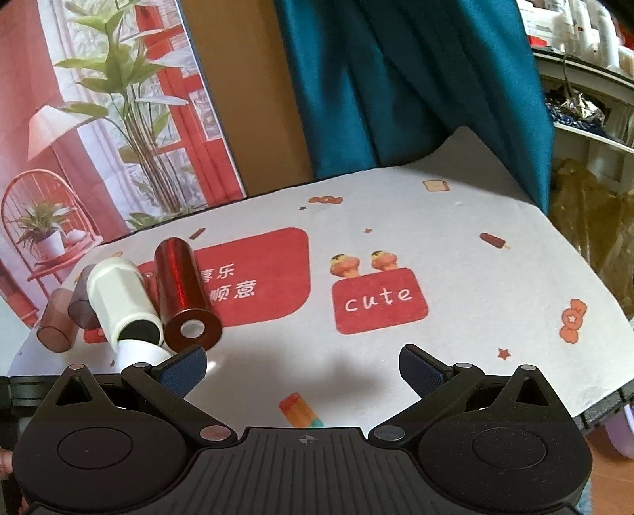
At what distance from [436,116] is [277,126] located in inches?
12.61

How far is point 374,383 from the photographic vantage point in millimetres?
232

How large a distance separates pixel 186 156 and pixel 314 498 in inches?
32.48

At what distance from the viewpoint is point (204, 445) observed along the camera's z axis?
0.052 m

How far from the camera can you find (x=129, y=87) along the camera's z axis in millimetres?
542

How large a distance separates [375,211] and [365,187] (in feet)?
0.274

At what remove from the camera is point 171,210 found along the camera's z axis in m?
0.795

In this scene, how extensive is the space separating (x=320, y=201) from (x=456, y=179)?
24.4 centimetres

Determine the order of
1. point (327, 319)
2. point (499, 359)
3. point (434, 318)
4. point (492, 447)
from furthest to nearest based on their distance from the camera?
point (327, 319), point (434, 318), point (499, 359), point (492, 447)

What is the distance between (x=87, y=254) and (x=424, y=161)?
2.755ft

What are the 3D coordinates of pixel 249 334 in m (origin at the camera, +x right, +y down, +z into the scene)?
(-0.060, 0.063, 0.308)

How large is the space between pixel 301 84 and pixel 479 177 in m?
0.341

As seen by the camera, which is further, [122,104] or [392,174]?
[122,104]

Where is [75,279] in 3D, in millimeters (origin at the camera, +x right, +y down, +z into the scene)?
(-541, 10, 538)

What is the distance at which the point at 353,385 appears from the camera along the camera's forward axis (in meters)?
0.236

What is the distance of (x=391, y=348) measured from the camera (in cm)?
25.3

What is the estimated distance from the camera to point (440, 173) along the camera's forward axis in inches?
18.57

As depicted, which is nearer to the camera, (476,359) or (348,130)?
(476,359)

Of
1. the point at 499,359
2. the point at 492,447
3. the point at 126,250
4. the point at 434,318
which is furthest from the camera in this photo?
the point at 126,250

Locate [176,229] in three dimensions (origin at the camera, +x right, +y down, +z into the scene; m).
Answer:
(-0.267, -0.095, 0.562)

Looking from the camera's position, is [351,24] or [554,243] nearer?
[554,243]

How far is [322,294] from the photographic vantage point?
32.7 centimetres

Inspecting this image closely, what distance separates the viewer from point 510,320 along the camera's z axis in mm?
233
